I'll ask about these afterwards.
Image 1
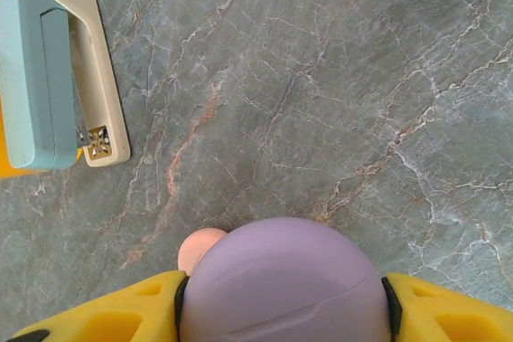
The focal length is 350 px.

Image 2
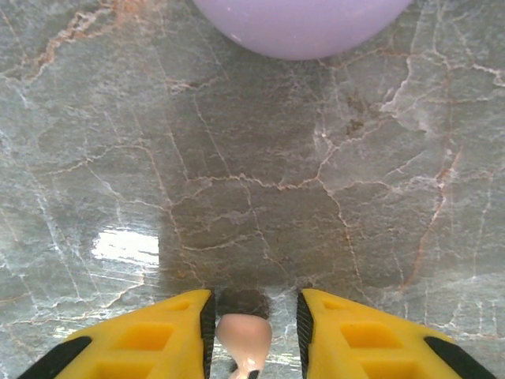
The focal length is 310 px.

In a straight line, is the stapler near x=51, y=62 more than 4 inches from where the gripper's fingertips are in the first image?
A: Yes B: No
A
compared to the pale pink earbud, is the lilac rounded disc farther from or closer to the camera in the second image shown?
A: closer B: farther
A
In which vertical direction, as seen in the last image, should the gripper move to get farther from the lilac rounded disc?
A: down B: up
A
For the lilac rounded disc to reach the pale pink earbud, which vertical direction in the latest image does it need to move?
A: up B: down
B
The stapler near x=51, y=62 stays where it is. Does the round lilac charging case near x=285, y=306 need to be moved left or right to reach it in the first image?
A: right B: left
B
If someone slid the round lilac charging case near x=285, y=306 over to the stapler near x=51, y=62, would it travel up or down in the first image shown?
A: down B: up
B
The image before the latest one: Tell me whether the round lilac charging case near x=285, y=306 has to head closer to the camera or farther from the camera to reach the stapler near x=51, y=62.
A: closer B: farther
B
